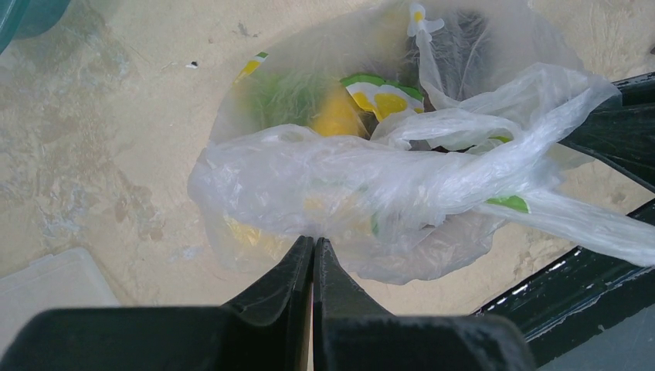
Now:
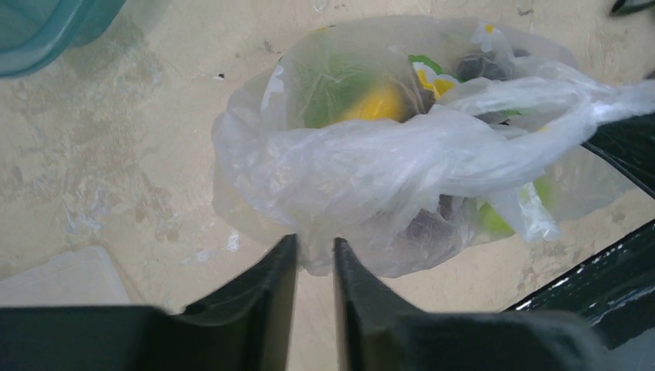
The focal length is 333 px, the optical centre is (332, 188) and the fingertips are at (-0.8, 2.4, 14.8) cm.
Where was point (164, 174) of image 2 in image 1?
[142, 171]
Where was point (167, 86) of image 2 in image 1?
[136, 77]
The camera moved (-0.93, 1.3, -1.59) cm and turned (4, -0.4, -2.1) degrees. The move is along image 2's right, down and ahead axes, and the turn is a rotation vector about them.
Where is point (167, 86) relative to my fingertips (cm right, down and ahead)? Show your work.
Same point in image 1: (136, 77)
Lens distortion: small
With the camera's turn undone = (136, 77) rotated by (-4, 0.4, 2.1) degrees = (147, 96)
Parallax in x = 147 - 167 = -20 px
Pixels from centre = 147 - 332 = -185 px
Depth = (focal length * move right - pixels from centre * move ahead) / parallax = (333 * (-0.93) - (-185) * (-1.59)) / (-20) = (-309.69 - 294.15) / (-20) = -603.84 / (-20) = 30.2 cm
Right of the camera: about -15.2 cm
Down from the camera: about -9.4 cm
From the fingertips = (right, down, depth) - fingertips = (-15.2, -9.4, 30.2) - (-0.8, 2.4, 14.8) = (-14.4, -11.8, 15.4) cm
Between the fingers? no
